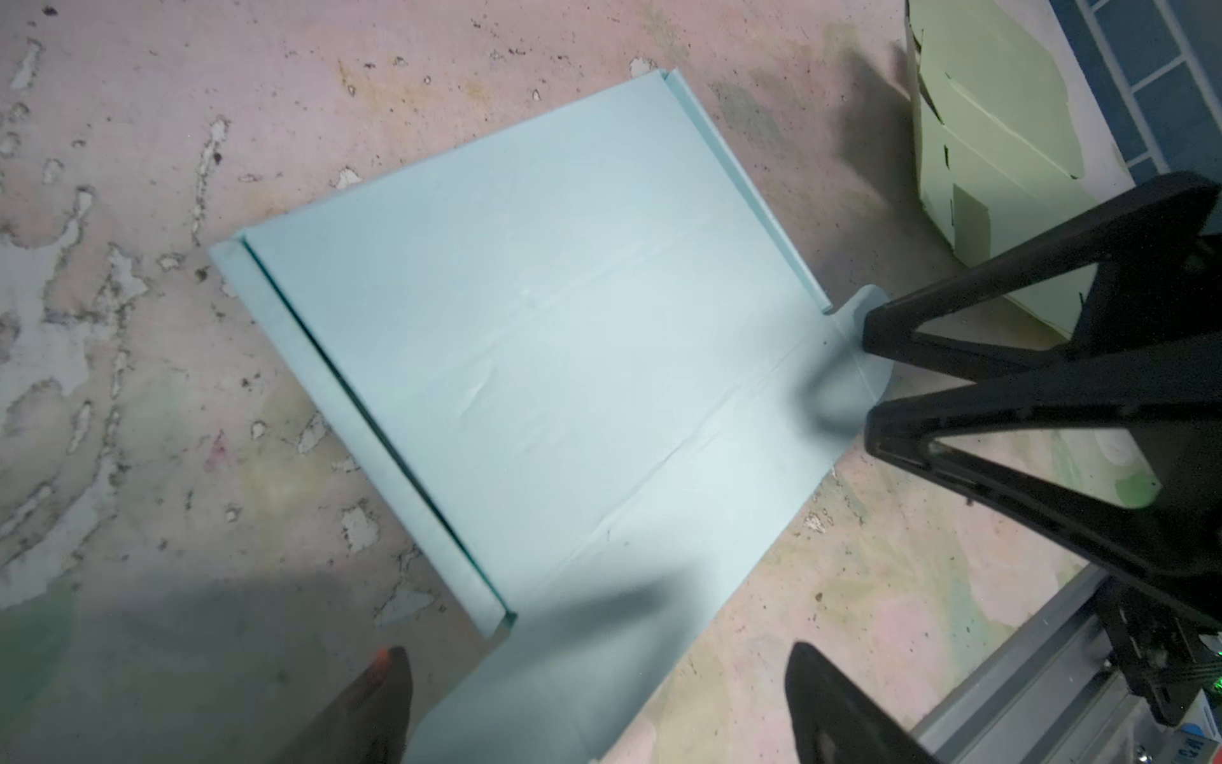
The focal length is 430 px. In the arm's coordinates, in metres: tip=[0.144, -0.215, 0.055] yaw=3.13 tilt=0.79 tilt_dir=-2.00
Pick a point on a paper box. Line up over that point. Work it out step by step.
Paper box: at (562, 332)
Where the gripper would land: (578, 657)
Gap right in the image ≈ -0.005 m
Gap up in the image ≈ 0.076 m
Image right, in the arm's axes = (cos(yaw), sin(yaw)) = (cos(3.13), sin(3.13)) = (-1.000, 0.012)
Image up, in the arm's axes = (-sin(yaw), cos(yaw)) = (-0.012, -1.000)
Move = gap right × image right + gap up × image up = -0.005 × (-1.000, 0.012) + 0.076 × (-0.012, -1.000) = (0.004, -0.076) m
New position = tip + move = (0.144, -0.215) + (0.004, -0.076) = (0.148, -0.291) m
Distance to move = √(0.004² + (-0.076)²) = 0.076 m
Lined up before the move (within 0.02 m)? 0.076 ≥ 0.02, so no
